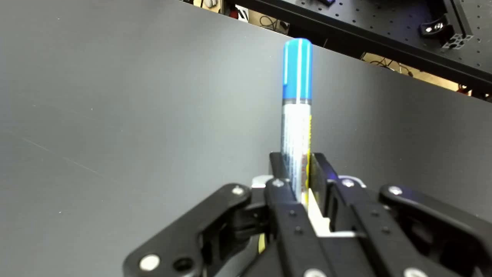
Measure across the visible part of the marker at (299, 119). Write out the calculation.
Actual size ≈ 1.7 cm
Edge pixels: (281, 119), (311, 120)
Size in the image = sqrt((311 - 281)^2 + (120 - 119)^2) = 30 px
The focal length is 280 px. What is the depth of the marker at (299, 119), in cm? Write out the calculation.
Depth = focal length * actual size / size in the image = 280 * 1.7 / 30 = 15.9 cm
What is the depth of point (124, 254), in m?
0.296
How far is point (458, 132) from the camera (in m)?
0.403
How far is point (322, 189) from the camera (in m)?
0.145
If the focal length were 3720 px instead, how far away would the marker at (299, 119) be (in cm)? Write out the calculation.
Depth = focal length * actual size / size in the image = 3720 * 1.7 / 30 = 210.8 cm
